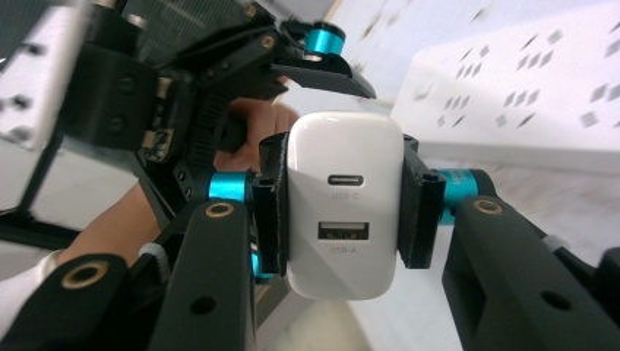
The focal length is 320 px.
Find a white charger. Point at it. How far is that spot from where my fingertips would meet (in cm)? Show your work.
Where the fingertips would meet: at (334, 193), depth ≈ 11.2 cm
White charger: at (345, 144), depth ≈ 9.4 cm
Ahead = object depth - fingertip depth = 9.4 - 11.2 = -1.8 cm
Right of the fingertips ≈ 0.2 cm
Down from the fingertips ≈ -1.6 cm
Distance = sqrt(ahead^2 + right^2 + down^2) = sqrt((-1.8)^2 + 0.2^2 + (-1.6)^2) = 2.4 cm
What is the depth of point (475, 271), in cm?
6.6
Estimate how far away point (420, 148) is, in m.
0.246
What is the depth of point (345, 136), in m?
0.094
